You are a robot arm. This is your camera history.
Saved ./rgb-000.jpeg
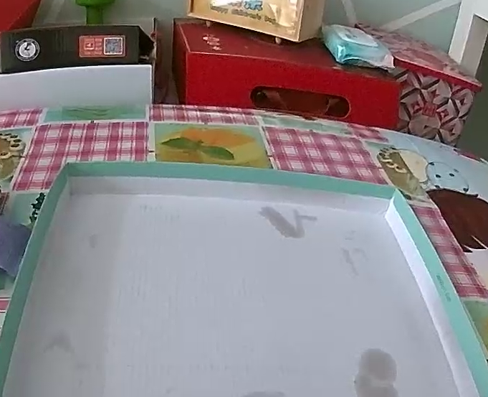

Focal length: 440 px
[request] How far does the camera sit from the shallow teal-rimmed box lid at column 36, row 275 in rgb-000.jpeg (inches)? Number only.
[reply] 10
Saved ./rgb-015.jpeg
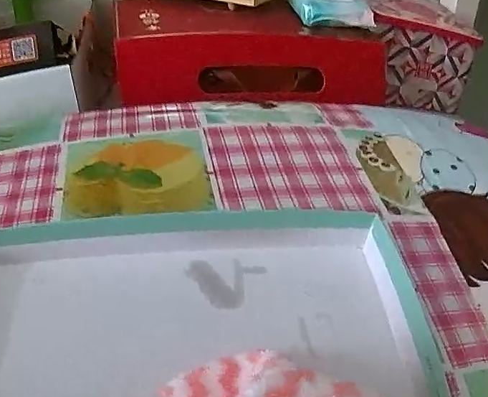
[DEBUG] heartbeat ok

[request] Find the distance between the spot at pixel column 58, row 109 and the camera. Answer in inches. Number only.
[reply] 17
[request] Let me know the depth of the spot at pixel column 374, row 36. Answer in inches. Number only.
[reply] 21
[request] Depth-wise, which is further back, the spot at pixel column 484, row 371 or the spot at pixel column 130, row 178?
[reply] spot at pixel column 130, row 178
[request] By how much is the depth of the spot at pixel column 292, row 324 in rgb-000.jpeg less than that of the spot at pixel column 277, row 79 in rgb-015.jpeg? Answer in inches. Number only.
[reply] 9
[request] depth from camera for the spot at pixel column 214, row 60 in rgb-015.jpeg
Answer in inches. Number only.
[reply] 19
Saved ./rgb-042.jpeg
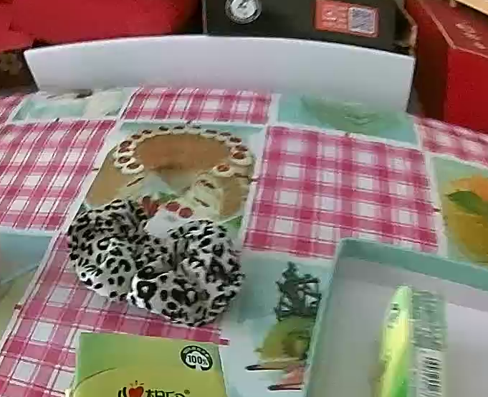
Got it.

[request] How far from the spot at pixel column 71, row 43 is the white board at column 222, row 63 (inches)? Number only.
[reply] 6
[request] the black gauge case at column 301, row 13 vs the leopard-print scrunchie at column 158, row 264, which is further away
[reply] black gauge case
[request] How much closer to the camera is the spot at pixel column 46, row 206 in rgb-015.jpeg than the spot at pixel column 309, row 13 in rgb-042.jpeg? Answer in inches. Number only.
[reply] 3
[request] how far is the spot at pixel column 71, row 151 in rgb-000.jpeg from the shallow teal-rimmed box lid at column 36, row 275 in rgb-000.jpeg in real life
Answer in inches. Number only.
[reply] 7
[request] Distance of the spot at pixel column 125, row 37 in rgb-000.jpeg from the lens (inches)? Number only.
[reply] 21
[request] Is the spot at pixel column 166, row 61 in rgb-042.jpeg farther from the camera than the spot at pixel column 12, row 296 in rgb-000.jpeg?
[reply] Yes
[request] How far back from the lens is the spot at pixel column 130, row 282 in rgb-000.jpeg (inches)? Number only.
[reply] 11
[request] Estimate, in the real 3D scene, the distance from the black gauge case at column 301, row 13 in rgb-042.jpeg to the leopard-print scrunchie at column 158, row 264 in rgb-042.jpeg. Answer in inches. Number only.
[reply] 11
